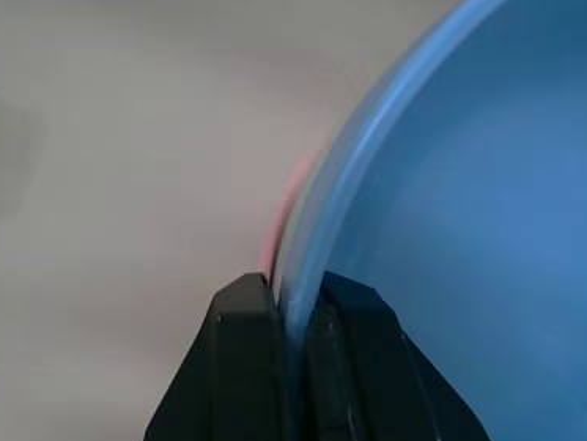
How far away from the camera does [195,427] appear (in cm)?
6.3

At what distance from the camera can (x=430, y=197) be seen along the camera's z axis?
0.115 meters

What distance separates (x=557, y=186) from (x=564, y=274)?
1.8 centimetres

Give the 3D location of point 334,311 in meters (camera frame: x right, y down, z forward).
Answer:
(0.005, 0.011, 0.078)

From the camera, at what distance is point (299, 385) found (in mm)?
74

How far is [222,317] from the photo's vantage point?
7.3 centimetres

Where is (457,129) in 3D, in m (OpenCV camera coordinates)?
(0.028, -0.016, 0.112)

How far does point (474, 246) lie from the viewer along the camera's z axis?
121 millimetres

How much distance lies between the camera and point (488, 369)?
0.127 meters

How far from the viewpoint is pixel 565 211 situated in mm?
125

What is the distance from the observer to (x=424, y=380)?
2.71 inches

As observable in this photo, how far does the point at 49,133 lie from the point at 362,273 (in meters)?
0.124

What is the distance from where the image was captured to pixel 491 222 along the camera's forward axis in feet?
0.396

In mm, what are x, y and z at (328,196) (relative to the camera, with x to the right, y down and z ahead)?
(4, -3, 72)
